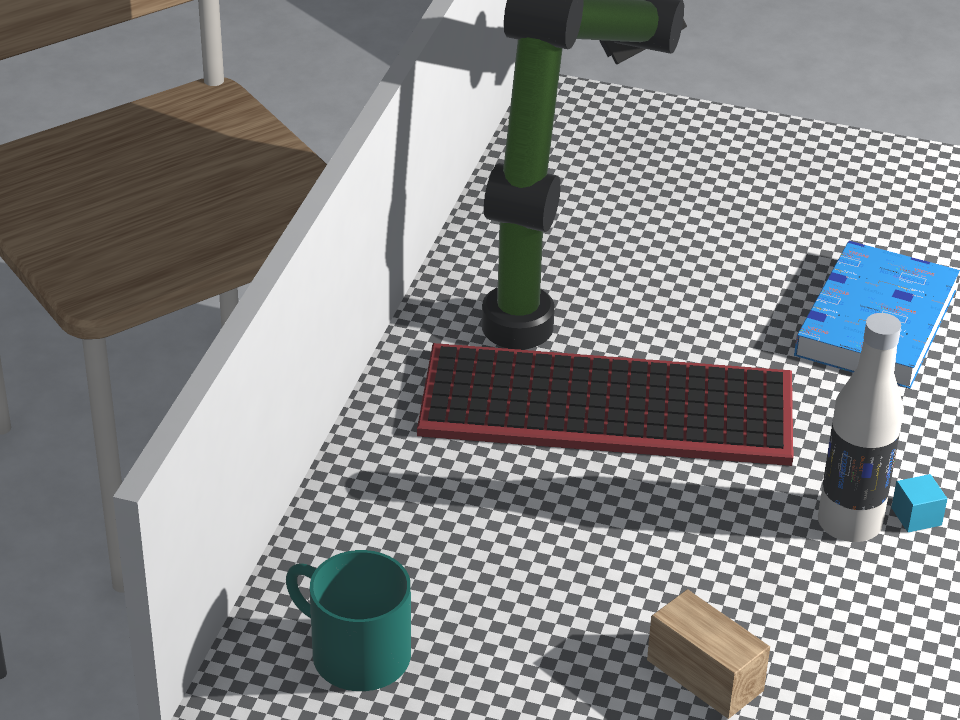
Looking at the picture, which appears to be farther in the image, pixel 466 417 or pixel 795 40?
pixel 795 40

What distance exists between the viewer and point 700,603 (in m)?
1.884

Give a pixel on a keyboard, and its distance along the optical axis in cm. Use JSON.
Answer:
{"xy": [608, 404], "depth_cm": 214.8}

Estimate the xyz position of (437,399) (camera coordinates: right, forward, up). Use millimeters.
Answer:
(-41, 2145, -38)

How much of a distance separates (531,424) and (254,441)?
319mm

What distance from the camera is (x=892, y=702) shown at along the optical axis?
187.7 cm

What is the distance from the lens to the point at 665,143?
99.41 inches

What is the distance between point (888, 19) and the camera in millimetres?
4143

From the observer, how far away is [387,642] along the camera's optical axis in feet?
6.063

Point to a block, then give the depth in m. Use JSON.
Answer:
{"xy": [708, 653], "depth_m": 1.840}

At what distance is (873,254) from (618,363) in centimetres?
32.5

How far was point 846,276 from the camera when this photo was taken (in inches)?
90.23

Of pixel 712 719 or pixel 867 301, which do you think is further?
pixel 867 301

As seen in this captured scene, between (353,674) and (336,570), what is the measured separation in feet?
0.296

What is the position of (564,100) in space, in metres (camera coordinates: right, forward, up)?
(0.099, 2.591, 0.303)

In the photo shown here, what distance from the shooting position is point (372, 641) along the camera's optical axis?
183.9cm

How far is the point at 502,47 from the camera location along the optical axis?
249.0 centimetres

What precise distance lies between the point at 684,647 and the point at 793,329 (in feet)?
1.681

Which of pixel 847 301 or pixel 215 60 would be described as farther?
pixel 215 60
